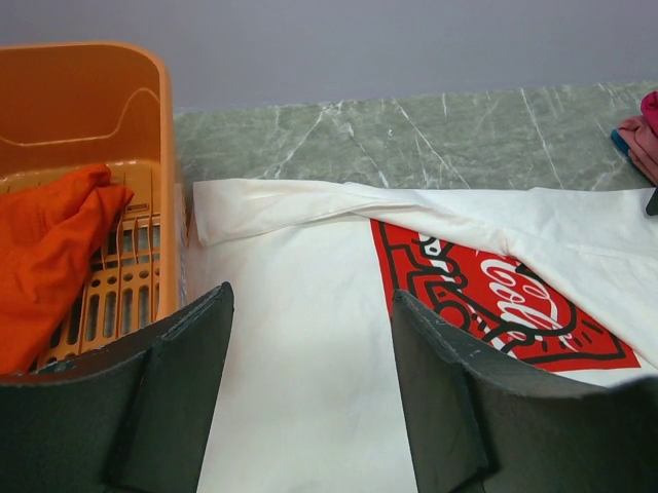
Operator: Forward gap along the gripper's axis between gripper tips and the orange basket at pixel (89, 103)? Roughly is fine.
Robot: 12 inches
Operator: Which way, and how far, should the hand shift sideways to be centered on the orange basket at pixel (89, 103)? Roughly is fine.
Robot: left: 10 inches
